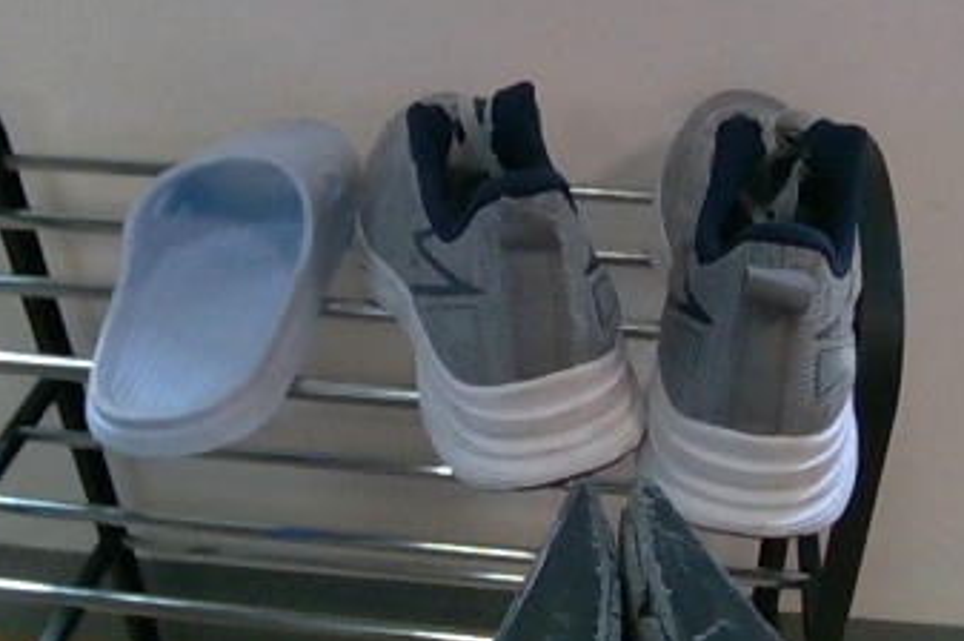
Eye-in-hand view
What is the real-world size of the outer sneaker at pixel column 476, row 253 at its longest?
Roughly 6.1 inches at its longest.
